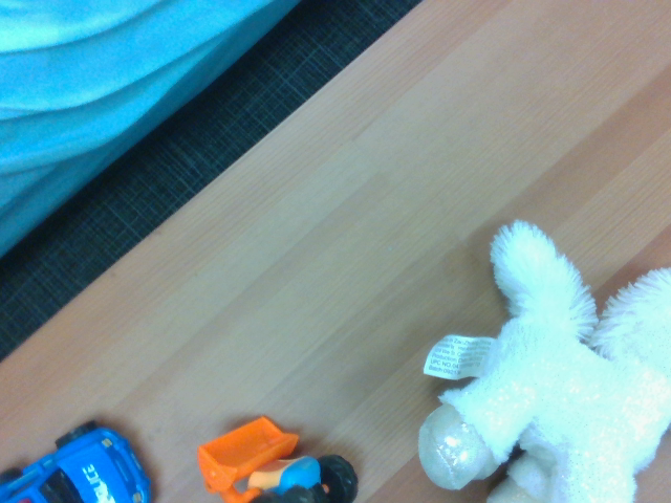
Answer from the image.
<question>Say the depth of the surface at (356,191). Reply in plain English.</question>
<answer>It's 41.8 cm away.</answer>
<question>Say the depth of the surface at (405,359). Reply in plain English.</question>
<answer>It's 40.0 cm away.</answer>
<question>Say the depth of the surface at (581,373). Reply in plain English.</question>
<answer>It's 34.5 cm away.</answer>
